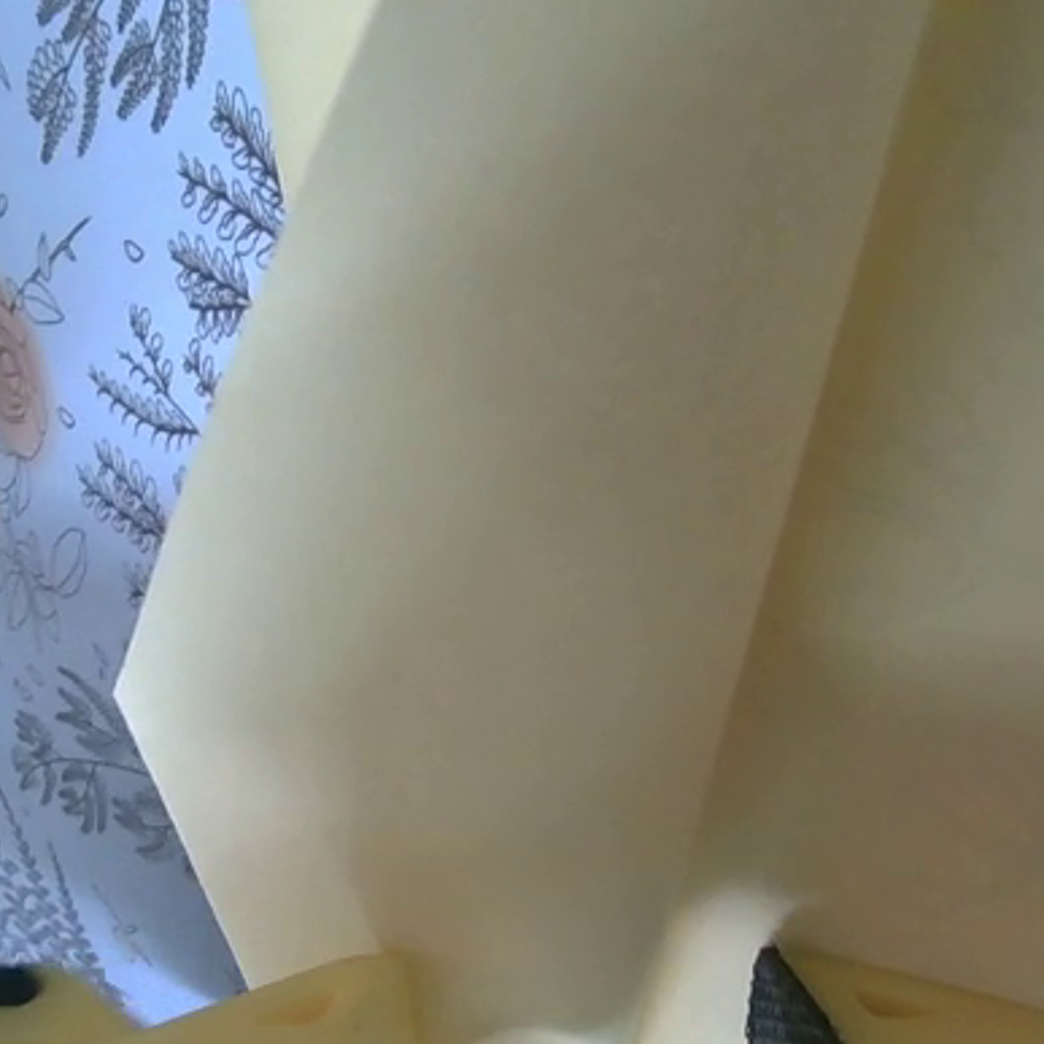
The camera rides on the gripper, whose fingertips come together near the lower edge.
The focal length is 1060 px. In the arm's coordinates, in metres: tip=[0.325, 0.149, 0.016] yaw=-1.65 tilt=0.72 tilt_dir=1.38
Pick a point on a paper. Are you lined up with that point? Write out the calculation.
Paper: pixel (432, 664)
Where the gripper would land, going straight down: (612, 987)
Gap right in the image ≈ -0.011 m
Gap up in the image ≈ 0.032 m
Image right, in the arm's axes = (cos(yaw), sin(yaw)) = (cos(-1.65), sin(-1.65)) = (-0.079, -0.997)
Image up, in the arm's axes = (-sin(yaw), cos(yaw)) = (0.997, -0.079)
Move = gap right × image right + gap up × image up = -0.011 × (-0.079, -0.997) + 0.032 × (0.997, -0.079) = (0.033, 0.008) m
Goal = tip + move = (0.325, 0.149) + (0.033, 0.008) = (0.358, 0.157) m
Length of the move = √(0.033² + 0.008²) = 0.034 m
Lined up (within 0.02 m)? 0.034 ≥ 0.02, so no
